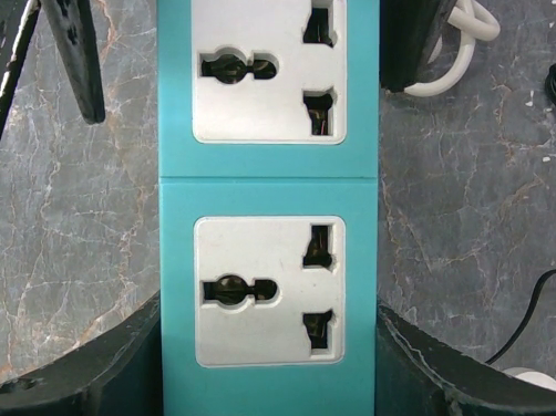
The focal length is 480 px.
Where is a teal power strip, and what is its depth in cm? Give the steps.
Pixel: (266, 37)
Edges: (161, 238), (376, 238)
Size in the image = 376 - 161 = 215 px
Physical size ≈ 4.8 cm
Distance = focal length × physical size / size in the image = 480 × 4.8 / 215 = 10.7 cm
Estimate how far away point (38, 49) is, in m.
0.281
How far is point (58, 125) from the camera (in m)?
0.273
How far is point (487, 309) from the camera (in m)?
0.241
